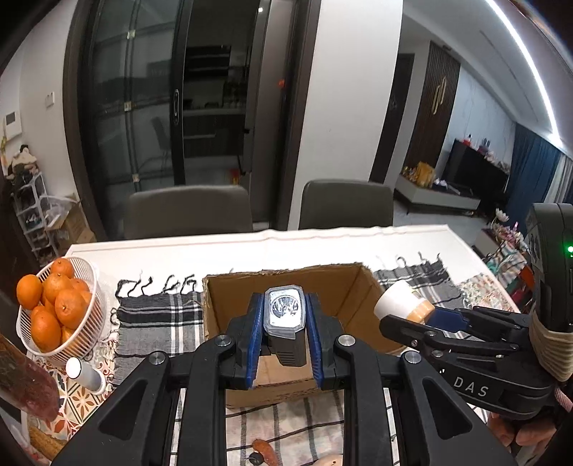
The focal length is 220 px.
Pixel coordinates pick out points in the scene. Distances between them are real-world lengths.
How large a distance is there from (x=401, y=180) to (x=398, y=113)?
970 mm

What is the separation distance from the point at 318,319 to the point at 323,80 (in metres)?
1.363

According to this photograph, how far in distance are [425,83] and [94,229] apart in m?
3.597

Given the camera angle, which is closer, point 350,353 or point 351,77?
point 350,353

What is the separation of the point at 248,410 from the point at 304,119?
134.6cm

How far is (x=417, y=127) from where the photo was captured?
80.56 inches

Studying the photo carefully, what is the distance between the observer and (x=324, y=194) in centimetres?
66.4

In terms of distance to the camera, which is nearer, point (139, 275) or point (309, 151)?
point (139, 275)

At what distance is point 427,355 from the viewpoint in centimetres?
9.0

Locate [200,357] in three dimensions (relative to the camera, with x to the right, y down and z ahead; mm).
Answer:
(-29, 40, 66)

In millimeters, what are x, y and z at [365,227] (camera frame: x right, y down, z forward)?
(279, -55, 722)

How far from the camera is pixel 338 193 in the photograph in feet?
2.225

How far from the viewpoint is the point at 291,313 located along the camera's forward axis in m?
0.102

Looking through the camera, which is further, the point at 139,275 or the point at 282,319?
the point at 139,275

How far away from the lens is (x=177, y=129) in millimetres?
1082

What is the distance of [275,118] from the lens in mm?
1321

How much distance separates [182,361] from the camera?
67 millimetres

